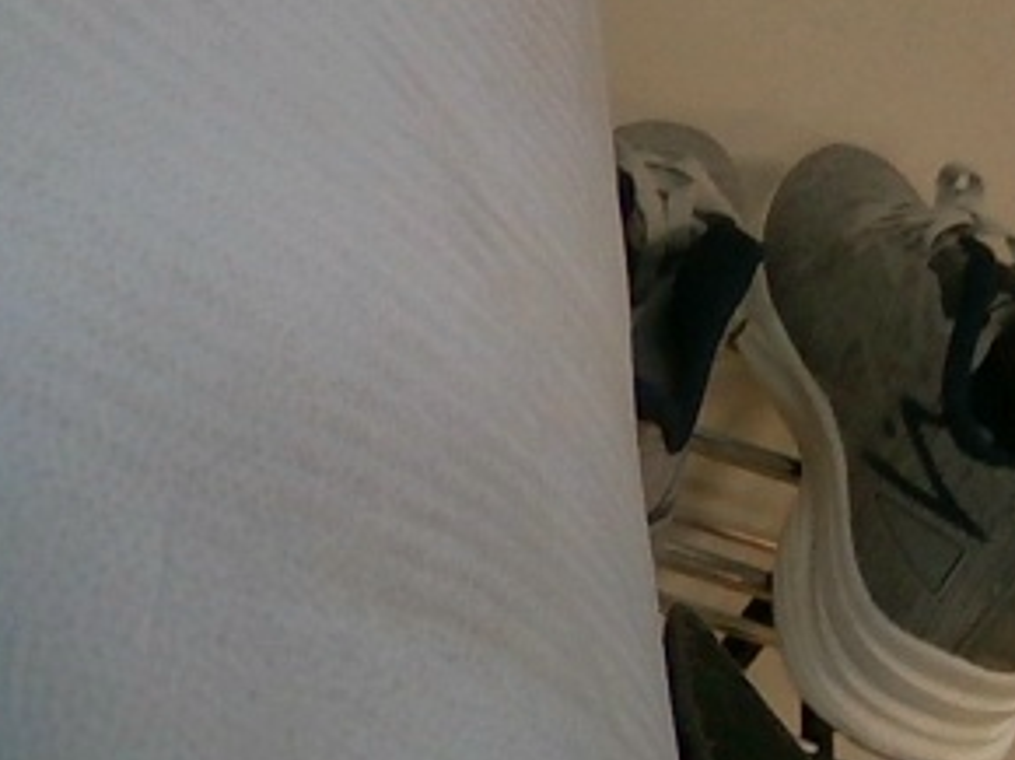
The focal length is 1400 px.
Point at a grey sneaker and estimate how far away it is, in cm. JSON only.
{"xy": [978, 499], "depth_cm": 31.7}
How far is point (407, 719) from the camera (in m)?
0.063
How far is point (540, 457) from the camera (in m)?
0.071
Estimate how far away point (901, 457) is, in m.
0.335
